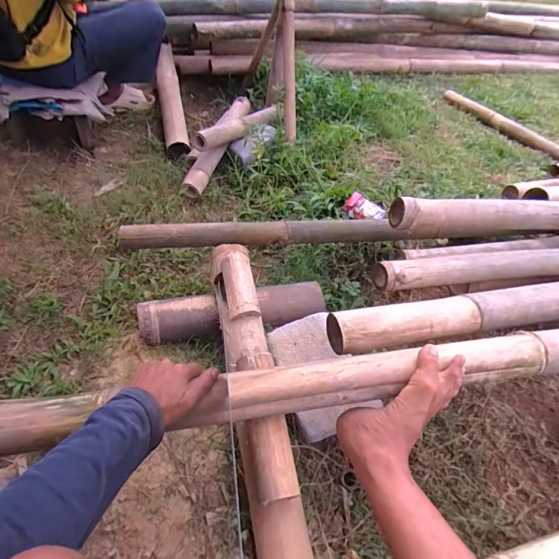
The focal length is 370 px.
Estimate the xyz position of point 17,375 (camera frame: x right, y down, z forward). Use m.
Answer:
(-0.548, 0.201, 0.771)

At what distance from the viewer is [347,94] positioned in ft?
5.081

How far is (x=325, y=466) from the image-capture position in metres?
0.745

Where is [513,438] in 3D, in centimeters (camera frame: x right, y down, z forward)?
(46.2, 31.4, 72.7)

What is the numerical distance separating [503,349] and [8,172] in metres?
1.396

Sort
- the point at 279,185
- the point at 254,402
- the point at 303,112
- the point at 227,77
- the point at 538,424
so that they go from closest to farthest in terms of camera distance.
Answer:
1. the point at 254,402
2. the point at 538,424
3. the point at 279,185
4. the point at 303,112
5. the point at 227,77

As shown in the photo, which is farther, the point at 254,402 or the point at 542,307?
the point at 542,307

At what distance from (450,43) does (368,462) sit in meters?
2.592

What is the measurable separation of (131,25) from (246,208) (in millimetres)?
810

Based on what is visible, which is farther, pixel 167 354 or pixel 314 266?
pixel 314 266

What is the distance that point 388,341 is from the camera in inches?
26.43

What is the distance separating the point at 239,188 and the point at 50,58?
72.3 centimetres

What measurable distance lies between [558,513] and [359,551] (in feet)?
1.171

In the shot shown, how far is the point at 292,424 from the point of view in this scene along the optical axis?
0.750 m

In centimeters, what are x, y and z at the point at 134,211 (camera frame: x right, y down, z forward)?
(-44.3, -20.7, 112.4)

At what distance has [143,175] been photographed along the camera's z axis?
1254mm

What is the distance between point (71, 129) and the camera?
4.190 ft

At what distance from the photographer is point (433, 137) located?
1.526m

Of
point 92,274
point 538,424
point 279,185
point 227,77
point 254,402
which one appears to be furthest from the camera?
point 227,77

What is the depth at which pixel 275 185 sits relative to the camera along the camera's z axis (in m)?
1.274

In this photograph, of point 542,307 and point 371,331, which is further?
point 542,307

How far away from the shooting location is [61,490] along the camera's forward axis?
1.233 ft

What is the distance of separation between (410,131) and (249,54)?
2.707ft
